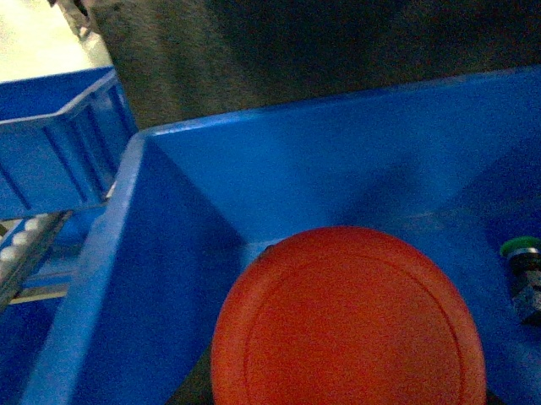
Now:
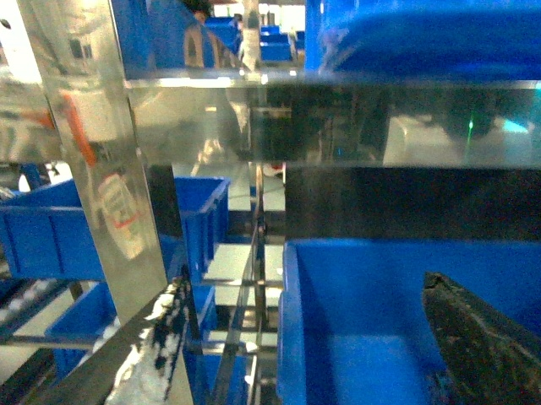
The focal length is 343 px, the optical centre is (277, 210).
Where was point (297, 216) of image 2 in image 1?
[143, 90]
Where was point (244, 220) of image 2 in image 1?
hidden
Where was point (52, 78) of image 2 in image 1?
out of view
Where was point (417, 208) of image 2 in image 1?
[324, 46]
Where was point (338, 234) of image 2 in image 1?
[215, 108]
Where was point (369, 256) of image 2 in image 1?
[264, 135]
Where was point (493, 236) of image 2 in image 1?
[443, 75]
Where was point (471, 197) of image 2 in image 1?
[406, 11]
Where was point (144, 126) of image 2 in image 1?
out of view
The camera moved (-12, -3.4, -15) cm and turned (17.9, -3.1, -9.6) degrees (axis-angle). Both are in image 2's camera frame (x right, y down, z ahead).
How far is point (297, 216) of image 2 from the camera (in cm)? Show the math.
Same point in image 1: (143, 90)
Lens distortion: small
With the camera's turn undone = (143, 90) rotated by (-17.9, 3.1, 9.6) degrees = (183, 185)
Shift in x = 183 - 297 = -114 px
Pixels from centre = 183 - 277 = -94 px
Depth = (focal length · move right - pixels from centre · move ahead) / shift = (343 · (-12) - (-94) · (-15)) / (-114) = (-4116 - 1410) / (-114) = -5526 / (-114) = 48.5 cm
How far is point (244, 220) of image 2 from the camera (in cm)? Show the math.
Same point in image 1: hidden, so can't triangulate
Depth ≈ 107.3 cm
